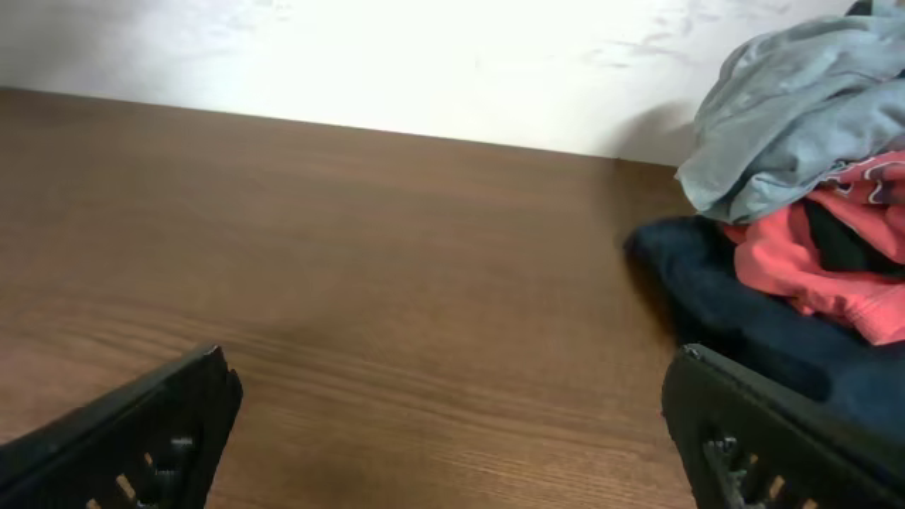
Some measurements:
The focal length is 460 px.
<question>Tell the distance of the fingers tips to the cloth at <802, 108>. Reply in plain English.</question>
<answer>The distance separating the cloth at <802, 108> from the fingertips is 33.0 cm.</answer>
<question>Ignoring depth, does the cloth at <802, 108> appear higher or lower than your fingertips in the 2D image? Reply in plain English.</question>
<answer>In the 2D image, the cloth at <802, 108> appears higher than the fingertips.</answer>
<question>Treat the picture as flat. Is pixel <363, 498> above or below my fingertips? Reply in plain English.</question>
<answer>Pixel <363, 498> appears below the fingertips in the picture.</answer>
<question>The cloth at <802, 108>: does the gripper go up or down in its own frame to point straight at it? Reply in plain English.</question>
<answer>To aim directly at the cloth at <802, 108>, the end effector must shift, in its own frame, up.</answer>
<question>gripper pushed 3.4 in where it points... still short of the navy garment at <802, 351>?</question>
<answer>yes</answer>
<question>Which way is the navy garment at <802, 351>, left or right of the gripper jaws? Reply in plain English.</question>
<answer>The side of the gripper that the navy garment at <802, 351> is on is the right.</answer>
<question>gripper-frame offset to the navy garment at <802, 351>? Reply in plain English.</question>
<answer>The fingertips will meet the navy garment at <802, 351> after a gripper-frame move of 19.8 cm right, 8.5 cm down and 13.9 cm forward.</answer>
